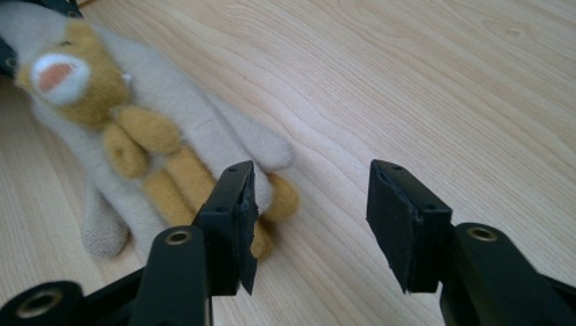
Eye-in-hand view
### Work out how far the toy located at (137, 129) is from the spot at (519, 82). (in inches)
9.9 in.

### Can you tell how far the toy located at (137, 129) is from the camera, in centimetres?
14.3 cm.

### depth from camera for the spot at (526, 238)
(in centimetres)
16.3 cm.

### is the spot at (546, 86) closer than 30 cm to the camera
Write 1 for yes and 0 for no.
1

